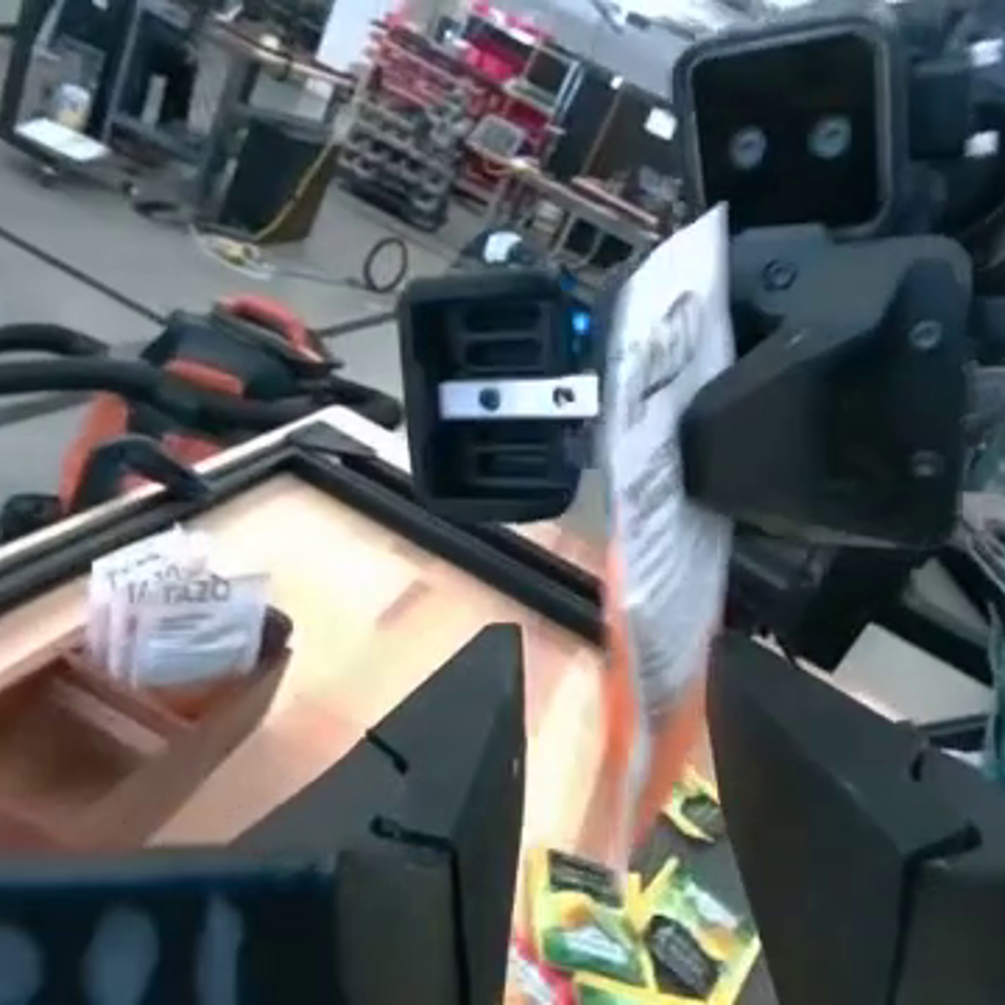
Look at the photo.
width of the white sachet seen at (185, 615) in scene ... 5.8 cm
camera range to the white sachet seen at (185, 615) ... 41.4 cm
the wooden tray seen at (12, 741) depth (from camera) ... 38.4 cm
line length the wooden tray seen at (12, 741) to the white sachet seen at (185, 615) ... 8.6 cm
